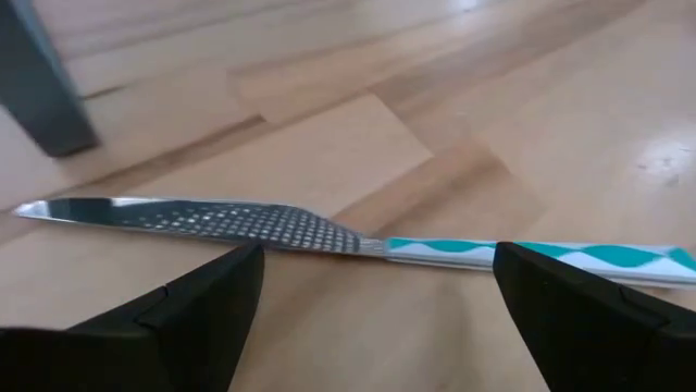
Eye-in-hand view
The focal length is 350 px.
Which border of the frame, right or left, lies nearest the blue-and-white handle at pixel (648, 265)?
Right

Which appears later when sweeping across the photo from left to right, the blue-and-white handle at pixel (648, 265) or the teal-and-white-handled knife at pixel (278, 224)?
The blue-and-white handle

